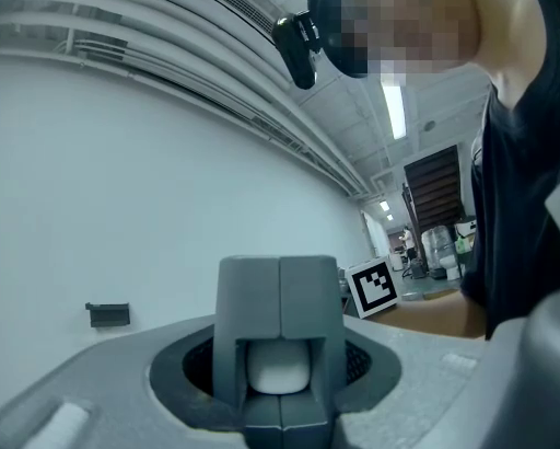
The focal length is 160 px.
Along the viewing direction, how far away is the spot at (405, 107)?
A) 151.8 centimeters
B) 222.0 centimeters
A

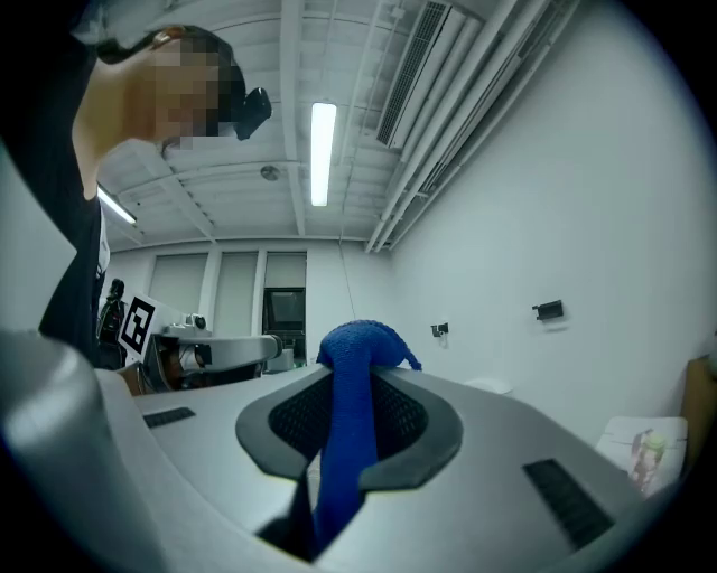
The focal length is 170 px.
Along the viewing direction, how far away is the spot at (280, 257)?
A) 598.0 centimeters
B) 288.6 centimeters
B

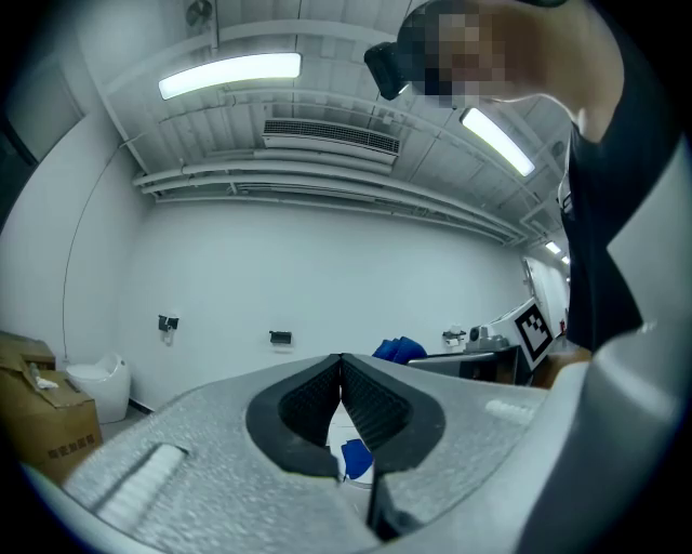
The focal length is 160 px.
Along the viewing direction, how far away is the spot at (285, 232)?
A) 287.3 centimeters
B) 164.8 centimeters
B

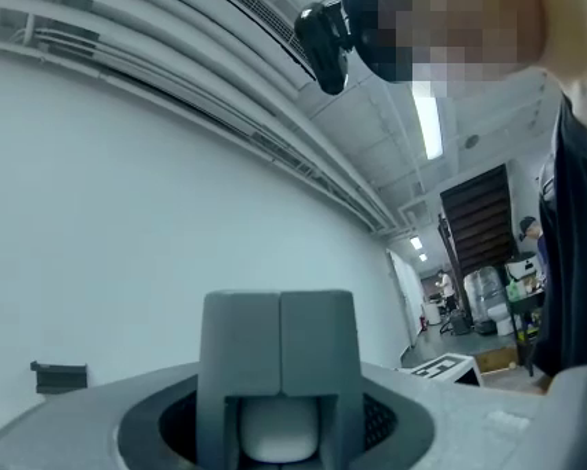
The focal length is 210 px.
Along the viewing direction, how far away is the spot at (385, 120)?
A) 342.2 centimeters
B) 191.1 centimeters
B

